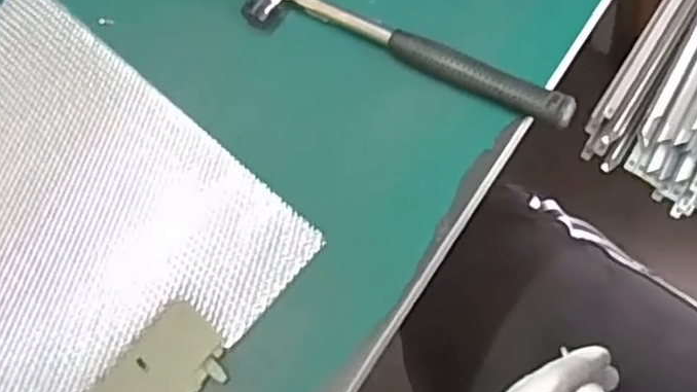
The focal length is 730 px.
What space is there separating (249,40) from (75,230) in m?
0.17

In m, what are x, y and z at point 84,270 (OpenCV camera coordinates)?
(-0.166, 0.045, 0.516)

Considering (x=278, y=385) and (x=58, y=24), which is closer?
(x=278, y=385)

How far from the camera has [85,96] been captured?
0.56 metres

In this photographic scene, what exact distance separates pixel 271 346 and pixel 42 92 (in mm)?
260

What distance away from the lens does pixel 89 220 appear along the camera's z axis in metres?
0.53

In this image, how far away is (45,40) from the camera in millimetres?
580

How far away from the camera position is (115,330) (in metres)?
0.50

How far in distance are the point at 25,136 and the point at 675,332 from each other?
0.51 metres

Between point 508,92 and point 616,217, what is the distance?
26.93 inches

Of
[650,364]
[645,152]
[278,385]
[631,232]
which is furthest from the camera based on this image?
[631,232]

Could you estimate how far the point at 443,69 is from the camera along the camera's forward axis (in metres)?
0.48

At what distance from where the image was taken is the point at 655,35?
63.9 centimetres

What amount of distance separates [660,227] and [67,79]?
33.13 inches

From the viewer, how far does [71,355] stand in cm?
50.0

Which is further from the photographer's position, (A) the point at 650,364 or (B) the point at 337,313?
(A) the point at 650,364

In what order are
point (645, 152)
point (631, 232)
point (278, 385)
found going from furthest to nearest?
point (631, 232) → point (645, 152) → point (278, 385)

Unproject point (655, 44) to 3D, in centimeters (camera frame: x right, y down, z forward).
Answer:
(28.6, -14.0, 63.6)

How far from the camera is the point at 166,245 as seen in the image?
1.666 ft

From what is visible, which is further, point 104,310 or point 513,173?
point 513,173

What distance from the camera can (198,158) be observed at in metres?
0.52

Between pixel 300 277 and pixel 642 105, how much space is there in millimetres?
354

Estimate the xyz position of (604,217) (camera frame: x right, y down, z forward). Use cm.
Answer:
(39.0, 3.3, 107.0)
